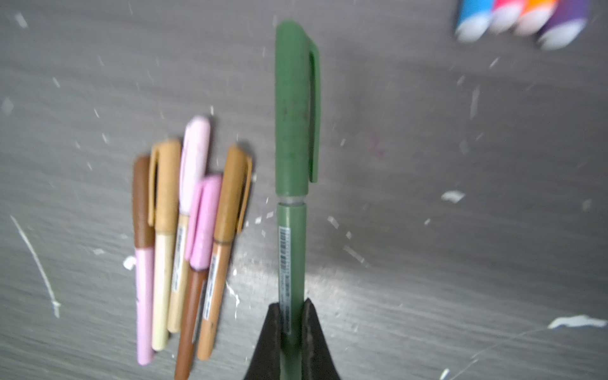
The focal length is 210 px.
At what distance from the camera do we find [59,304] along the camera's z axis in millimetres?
163

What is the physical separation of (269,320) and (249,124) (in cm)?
11.2

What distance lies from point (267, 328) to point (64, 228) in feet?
0.594

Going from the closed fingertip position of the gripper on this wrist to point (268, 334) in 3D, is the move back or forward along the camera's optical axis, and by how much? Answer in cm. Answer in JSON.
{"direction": "back", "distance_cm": 1.8}

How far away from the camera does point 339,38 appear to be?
0.138 m

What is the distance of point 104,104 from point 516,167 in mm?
279

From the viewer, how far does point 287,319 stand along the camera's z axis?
81 mm

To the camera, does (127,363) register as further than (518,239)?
Yes

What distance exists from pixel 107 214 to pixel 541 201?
29.5 centimetres

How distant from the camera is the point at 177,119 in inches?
5.84

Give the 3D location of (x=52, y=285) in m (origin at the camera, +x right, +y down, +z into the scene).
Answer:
(-0.183, 0.067, 0.163)

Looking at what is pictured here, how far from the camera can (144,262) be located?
145mm

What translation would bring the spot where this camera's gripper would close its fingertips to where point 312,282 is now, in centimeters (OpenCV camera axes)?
(1.6, 0.9, 5.4)

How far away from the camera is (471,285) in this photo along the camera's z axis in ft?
0.465

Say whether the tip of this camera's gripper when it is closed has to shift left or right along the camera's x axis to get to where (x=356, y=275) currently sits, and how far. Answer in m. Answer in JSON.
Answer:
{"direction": "right", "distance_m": 0.046}

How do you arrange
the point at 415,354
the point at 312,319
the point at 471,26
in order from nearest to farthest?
the point at 312,319 → the point at 471,26 → the point at 415,354

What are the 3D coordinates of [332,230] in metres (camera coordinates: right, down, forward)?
(0.028, 0.025, 0.146)

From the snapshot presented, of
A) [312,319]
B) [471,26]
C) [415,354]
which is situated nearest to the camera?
[312,319]

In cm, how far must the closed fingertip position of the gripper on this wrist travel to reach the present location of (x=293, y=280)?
2.6

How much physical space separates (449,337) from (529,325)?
0.051 m

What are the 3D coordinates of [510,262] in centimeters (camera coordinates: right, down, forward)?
(14.4, 4.3, 13.9)

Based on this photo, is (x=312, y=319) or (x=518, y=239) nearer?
(x=312, y=319)

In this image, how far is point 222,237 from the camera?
13.8cm

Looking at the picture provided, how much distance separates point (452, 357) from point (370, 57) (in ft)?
0.646

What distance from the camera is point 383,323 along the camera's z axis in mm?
147

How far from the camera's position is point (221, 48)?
0.471 feet

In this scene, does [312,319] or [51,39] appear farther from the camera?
[51,39]
